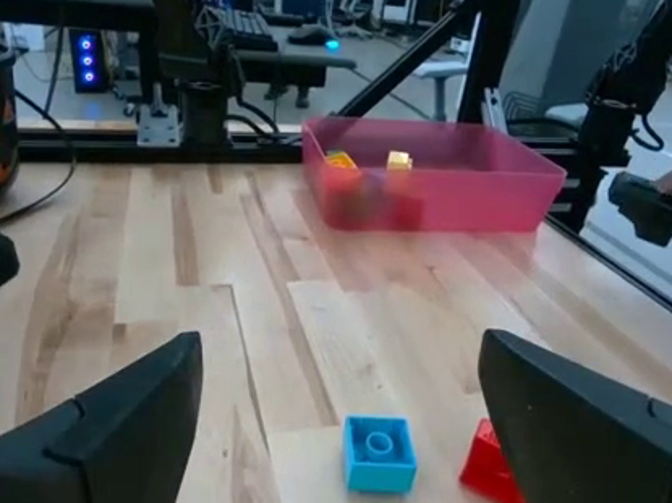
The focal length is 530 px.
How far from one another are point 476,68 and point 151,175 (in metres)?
0.433

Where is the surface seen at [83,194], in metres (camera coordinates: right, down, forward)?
(-0.258, -0.058, 0.518)

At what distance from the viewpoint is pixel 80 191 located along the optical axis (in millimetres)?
525

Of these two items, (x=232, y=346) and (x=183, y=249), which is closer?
(x=232, y=346)

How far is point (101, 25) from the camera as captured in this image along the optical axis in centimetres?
96.3

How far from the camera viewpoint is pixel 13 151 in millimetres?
476

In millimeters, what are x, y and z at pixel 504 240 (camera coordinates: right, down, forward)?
(170, -11, 549)

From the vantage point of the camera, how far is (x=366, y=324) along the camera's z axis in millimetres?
390

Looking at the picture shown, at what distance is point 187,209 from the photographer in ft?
1.717

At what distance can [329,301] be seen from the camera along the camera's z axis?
1.345 feet

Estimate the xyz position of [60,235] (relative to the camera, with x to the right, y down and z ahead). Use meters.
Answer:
(-0.243, -0.014, 0.444)

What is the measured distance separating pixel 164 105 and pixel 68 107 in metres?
2.650

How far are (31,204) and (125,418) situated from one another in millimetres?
490

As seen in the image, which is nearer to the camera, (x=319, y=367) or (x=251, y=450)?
(x=251, y=450)

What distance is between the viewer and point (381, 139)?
2.200ft

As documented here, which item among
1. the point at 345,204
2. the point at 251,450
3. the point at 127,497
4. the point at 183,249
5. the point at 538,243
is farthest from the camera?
the point at 538,243

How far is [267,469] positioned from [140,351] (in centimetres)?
12.1

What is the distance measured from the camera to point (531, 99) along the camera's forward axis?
1.930 m

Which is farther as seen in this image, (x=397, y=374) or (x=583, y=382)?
(x=397, y=374)

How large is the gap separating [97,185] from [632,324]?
1.714 feet

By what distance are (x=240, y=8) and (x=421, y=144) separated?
2.945ft

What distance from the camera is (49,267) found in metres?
0.399

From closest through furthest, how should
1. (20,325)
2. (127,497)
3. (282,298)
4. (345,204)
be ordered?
(127,497) < (20,325) < (282,298) < (345,204)
